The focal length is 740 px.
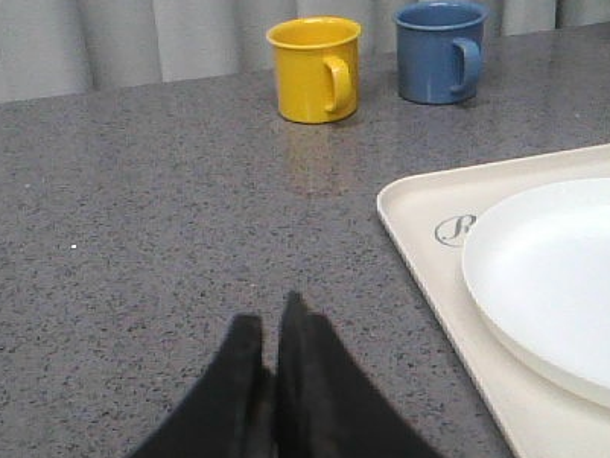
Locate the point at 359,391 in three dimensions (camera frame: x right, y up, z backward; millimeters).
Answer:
(7, -20, -94)

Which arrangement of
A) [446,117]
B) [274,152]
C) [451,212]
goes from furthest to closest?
[446,117], [274,152], [451,212]

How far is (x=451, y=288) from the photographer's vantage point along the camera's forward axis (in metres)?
0.400

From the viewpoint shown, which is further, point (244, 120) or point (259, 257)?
point (244, 120)

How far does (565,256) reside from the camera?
41.7 centimetres

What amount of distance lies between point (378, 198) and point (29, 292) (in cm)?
21.3

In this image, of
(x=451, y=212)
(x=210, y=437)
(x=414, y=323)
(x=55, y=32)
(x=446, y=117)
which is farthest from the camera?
(x=55, y=32)

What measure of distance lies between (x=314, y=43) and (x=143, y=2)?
17.8 centimetres

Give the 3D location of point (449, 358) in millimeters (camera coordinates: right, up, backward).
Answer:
(68, -61, -359)

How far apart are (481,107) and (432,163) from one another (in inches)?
4.36

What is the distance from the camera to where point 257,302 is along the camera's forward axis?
15.85 inches

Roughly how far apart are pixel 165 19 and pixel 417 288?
40.7 centimetres

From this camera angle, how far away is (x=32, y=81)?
27.12 inches

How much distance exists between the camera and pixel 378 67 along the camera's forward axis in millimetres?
710

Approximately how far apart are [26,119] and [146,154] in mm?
154

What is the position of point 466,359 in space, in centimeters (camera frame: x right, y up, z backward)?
(7.2, -5.8, -33.9)

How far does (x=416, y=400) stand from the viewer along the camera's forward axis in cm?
33.6

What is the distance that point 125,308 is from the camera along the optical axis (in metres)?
0.406

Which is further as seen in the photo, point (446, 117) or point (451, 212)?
point (446, 117)

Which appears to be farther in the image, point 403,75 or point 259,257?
point 403,75

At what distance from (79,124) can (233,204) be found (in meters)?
0.217

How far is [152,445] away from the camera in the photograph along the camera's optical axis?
0.262 feet

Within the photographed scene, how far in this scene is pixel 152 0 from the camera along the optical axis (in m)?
0.677
